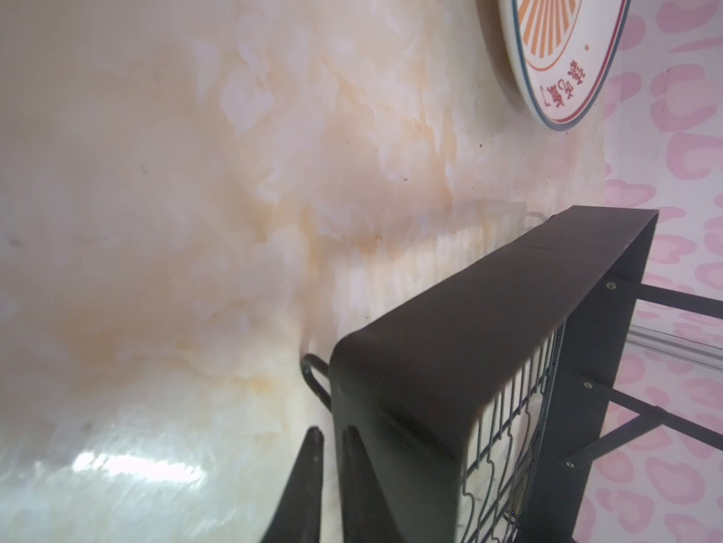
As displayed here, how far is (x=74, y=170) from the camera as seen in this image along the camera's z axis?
6.5cm

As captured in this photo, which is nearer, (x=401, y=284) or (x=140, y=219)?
(x=140, y=219)

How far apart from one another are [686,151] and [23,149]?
21.94 inches

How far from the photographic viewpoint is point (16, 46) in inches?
2.16

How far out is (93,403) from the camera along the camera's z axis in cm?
7.7

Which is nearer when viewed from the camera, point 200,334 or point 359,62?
point 200,334

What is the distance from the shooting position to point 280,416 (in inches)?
4.92

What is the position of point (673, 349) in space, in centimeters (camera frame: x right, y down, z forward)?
(62.3, 14.7, 68.3)

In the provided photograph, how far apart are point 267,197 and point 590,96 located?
0.252 metres

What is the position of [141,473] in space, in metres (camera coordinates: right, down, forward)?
(-0.070, 0.060, 0.090)

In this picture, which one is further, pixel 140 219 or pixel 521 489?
pixel 521 489

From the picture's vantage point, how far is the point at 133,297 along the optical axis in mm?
79

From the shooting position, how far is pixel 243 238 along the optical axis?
98 millimetres

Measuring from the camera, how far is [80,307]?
0.071 m

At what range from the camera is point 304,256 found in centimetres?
11.7

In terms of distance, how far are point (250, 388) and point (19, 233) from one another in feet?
0.260

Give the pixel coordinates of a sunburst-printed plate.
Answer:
[565, 61]

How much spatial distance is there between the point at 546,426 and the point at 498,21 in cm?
35.4
